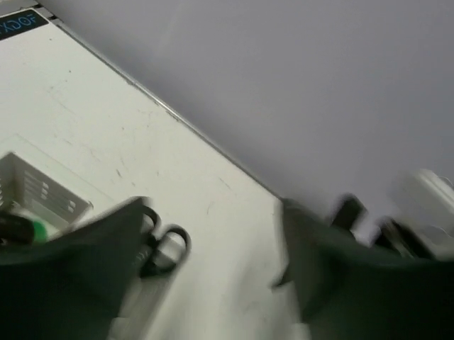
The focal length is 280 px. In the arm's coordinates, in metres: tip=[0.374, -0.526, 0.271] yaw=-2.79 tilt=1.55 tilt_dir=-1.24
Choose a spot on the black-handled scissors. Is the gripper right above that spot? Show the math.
Black-handled scissors: at (157, 265)
Spot straight below the gripper: (101, 297)
Gap right in the picture ≈ 0.060 m
Gap up in the picture ≈ 0.048 m
Picture right, in the arm's axes = (cos(yaw), sin(yaw)) = (cos(-2.79), sin(-2.79)) = (-0.939, -0.344)
Picture up, in the arm's axes = (-sin(yaw), cos(yaw)) = (0.344, -0.939)
Move = gap right * picture right + gap up * picture up = 0.060 * (-0.939, -0.344) + 0.048 * (0.344, -0.939) = (-0.040, -0.066) m
Goal = tip + move = (0.374, -0.526) + (-0.040, -0.066) = (0.334, -0.592) m
Distance to move = sqrt((-0.040)^2 + (-0.066)^2) = 0.077 m
Lined up (within 0.02 m)? 0.077 >= 0.02, so no
